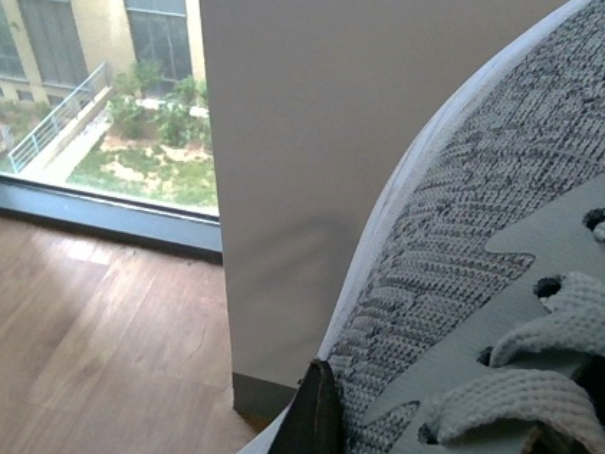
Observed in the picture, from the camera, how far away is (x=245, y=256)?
684mm

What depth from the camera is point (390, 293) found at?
96 mm

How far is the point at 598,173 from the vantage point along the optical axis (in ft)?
0.30

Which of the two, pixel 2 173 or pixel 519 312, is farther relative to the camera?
pixel 2 173

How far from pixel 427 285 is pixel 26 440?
103.2 cm

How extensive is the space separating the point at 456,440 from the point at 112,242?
4.339 feet

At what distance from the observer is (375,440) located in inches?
3.05

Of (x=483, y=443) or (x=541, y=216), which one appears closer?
(x=483, y=443)

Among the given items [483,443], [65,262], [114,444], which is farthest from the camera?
[65,262]

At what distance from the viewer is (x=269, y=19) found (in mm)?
473

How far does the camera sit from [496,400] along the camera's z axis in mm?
67

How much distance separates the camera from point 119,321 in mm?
1130

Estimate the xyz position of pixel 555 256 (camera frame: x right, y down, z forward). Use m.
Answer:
(0.036, 0.004, 0.083)

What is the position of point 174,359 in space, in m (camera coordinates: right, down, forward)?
(-0.241, 0.251, 1.062)

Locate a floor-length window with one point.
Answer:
(40, 33)

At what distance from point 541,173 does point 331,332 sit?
47 mm

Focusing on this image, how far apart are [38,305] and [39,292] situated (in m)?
0.04

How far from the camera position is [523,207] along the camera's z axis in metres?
0.09
